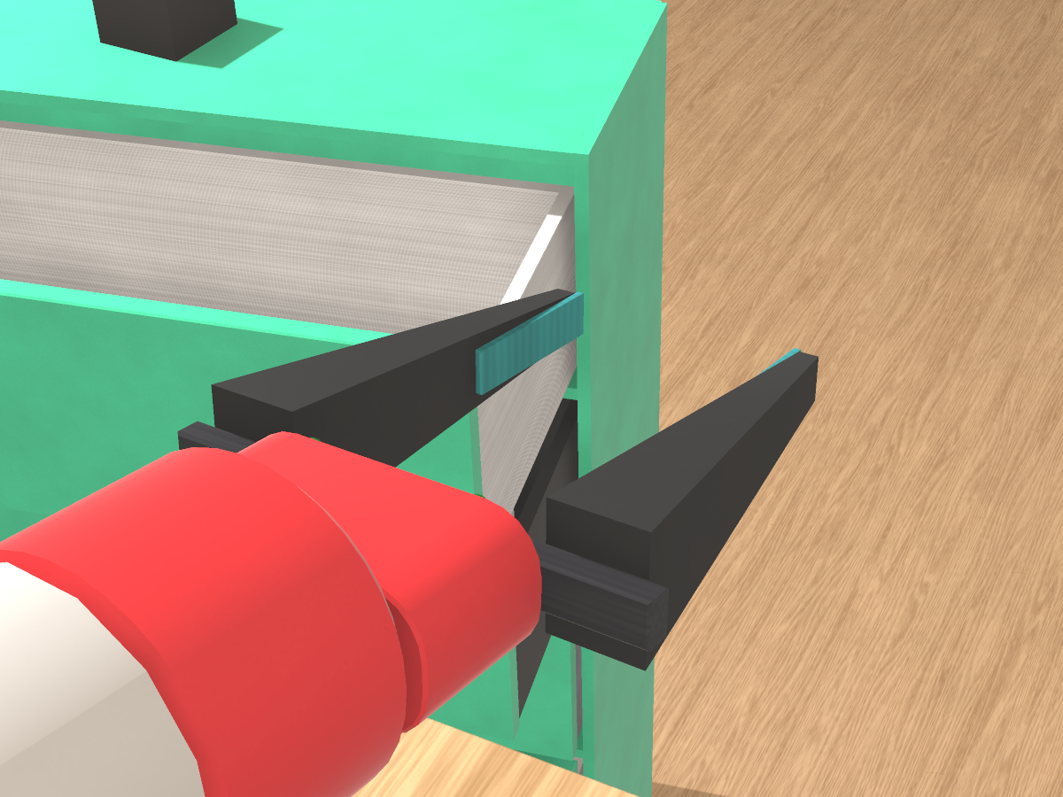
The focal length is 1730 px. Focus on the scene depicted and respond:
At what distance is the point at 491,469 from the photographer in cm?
82.6

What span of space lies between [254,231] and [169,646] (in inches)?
30.97

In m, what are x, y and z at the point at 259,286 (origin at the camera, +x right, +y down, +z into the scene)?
(-0.159, -0.065, 1.008)

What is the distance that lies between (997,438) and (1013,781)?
0.486 m

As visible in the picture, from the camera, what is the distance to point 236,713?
22.0cm

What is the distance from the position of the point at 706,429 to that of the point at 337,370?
0.226 ft

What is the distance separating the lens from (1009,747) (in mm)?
1526

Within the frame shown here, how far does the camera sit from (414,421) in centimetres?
33.0

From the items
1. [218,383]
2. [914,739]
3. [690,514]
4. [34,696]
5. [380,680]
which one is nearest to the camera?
[34,696]

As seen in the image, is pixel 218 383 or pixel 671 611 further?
pixel 218 383

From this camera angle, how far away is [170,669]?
0.707 ft

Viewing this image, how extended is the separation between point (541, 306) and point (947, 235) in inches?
76.40

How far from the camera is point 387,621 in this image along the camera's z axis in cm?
24.2

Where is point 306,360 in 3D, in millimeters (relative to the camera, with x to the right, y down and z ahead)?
(-42, -7, 322)

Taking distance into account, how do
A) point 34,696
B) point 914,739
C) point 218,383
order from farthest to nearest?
point 914,739 > point 218,383 > point 34,696

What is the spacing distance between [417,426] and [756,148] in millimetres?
2138

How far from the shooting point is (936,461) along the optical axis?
6.065 feet

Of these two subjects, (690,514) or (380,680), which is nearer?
(380,680)

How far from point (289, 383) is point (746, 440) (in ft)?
0.269

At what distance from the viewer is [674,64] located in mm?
2632

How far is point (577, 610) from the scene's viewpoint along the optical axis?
0.880ft

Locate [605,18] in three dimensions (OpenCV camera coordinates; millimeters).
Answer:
(43, -220, 1002)

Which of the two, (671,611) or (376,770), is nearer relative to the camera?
(376,770)
